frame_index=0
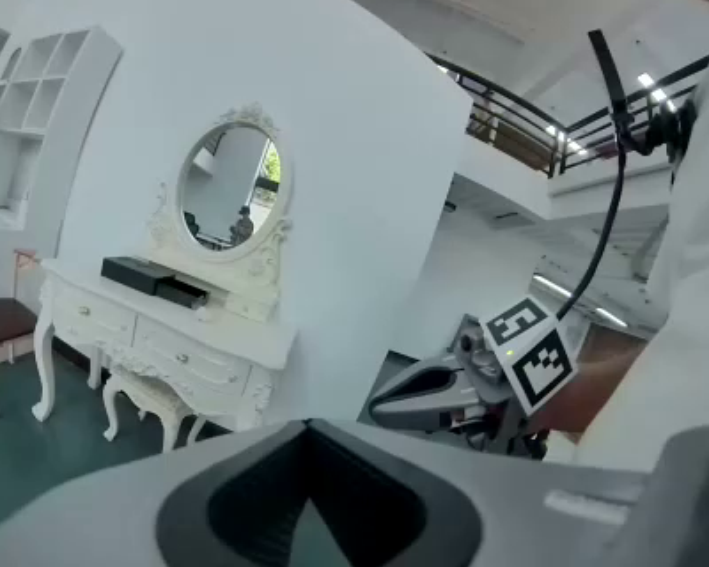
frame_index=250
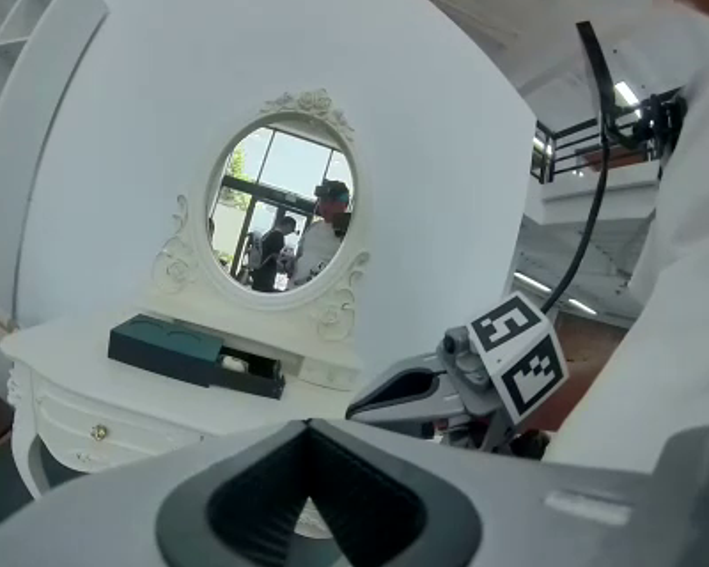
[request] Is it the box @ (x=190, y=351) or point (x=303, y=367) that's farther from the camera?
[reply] point (x=303, y=367)
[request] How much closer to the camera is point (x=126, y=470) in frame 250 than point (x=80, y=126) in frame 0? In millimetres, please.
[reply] 896 mm
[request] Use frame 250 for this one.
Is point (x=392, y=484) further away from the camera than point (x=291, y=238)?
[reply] no
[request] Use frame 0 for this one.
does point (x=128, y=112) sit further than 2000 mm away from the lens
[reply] no
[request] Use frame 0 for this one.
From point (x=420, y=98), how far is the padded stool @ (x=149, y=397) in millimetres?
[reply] 1849 mm
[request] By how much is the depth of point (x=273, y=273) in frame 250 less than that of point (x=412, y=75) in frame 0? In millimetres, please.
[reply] 387 mm
